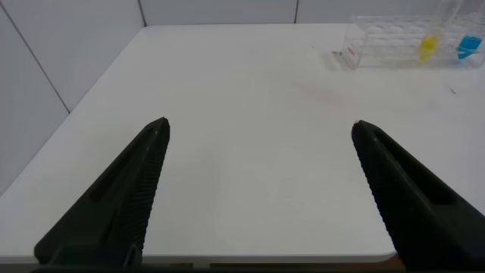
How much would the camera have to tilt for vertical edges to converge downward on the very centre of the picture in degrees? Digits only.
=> 46
